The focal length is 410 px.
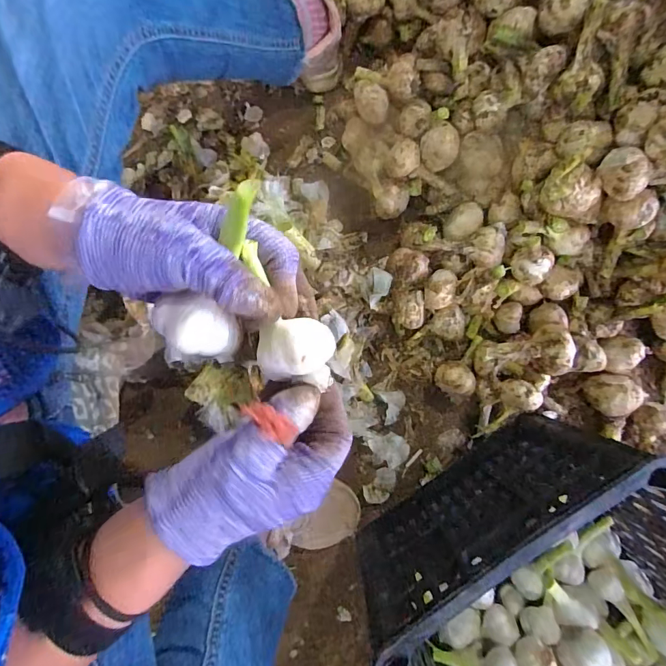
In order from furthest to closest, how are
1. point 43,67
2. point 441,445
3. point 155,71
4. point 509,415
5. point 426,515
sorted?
point 441,445
point 509,415
point 426,515
point 155,71
point 43,67

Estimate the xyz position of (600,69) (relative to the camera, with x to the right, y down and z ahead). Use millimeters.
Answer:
(303, -299, 463)

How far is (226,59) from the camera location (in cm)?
50.5

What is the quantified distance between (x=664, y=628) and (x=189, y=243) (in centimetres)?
61.5

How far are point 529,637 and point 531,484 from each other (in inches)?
7.22

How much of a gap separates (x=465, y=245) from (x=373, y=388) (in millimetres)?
247

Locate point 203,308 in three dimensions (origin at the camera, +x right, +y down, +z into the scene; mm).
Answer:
(-74, -14, 231)

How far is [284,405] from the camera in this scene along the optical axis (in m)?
0.22

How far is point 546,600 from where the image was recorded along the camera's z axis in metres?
0.47

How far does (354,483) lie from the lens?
23.56 inches

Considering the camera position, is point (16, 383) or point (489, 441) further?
point (489, 441)

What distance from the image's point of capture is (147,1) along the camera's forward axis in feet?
1.27

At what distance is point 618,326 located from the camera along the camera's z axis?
0.57 m

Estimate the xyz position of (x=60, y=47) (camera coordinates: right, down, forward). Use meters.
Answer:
(-0.229, -0.240, 0.342)

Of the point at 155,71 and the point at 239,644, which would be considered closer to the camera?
the point at 239,644

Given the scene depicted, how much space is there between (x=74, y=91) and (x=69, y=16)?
0.182 feet

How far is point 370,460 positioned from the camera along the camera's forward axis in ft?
1.98

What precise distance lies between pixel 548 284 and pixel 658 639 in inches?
16.47

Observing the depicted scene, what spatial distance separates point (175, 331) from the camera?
230mm

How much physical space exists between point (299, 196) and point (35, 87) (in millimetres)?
374

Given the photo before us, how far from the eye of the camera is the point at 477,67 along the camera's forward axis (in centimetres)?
53.2

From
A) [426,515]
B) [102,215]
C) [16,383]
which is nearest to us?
[102,215]
